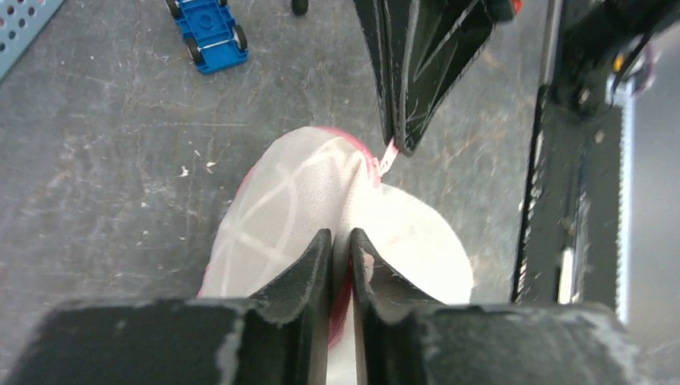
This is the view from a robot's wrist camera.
> how much further forward from the fingertips to the blue toy car
Measure in meters. Just the number.
0.268
> From fingertips to the bag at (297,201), what's the distance in meters? Just the number.
0.033
> how much do we shift the wrist sideways to center the fingers on the blue toy car
Measure in meters. Just the number. Positive means right.
-0.134
